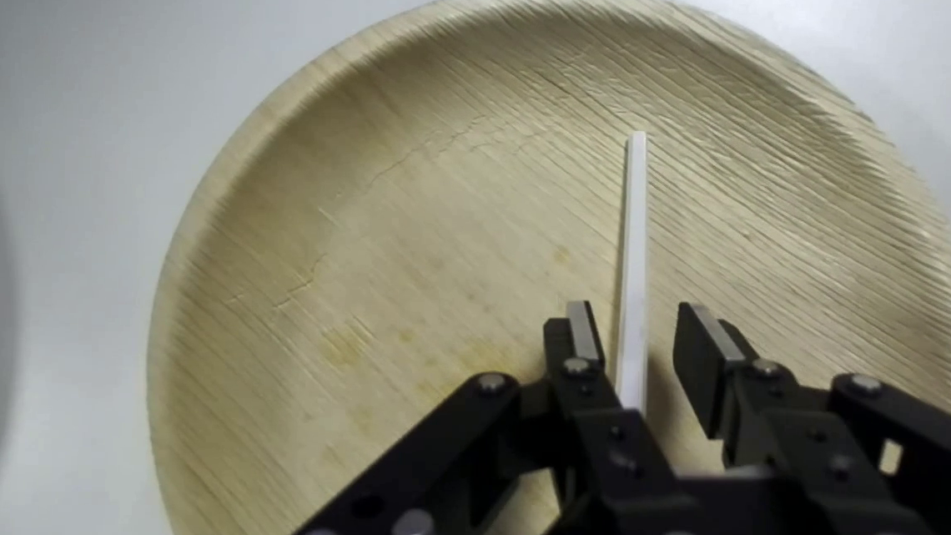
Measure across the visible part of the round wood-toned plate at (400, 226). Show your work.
True span ≈ 22.8 cm
Edge pixels: (152, 321), (916, 177)
Span in the image = √((916 - 152)² + (321 - 177)²) = 777 px
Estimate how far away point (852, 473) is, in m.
0.09
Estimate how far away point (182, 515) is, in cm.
18.5
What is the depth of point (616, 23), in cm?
18.3
